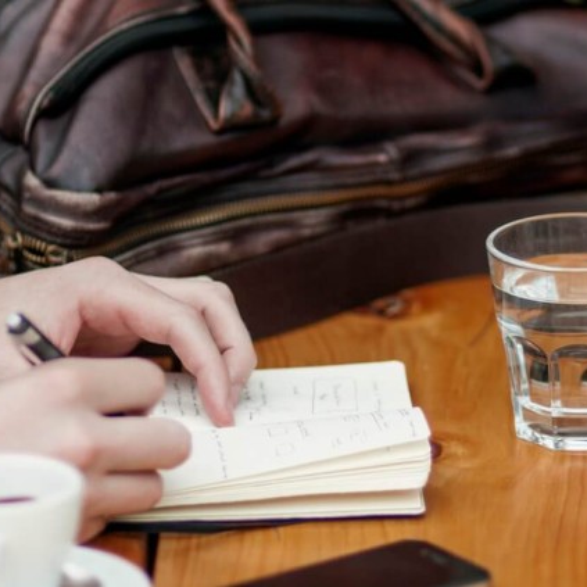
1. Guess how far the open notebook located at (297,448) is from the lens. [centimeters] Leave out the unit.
106.9
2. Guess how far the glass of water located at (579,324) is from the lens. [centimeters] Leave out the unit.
112.3
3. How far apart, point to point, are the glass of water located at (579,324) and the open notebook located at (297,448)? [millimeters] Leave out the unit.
132
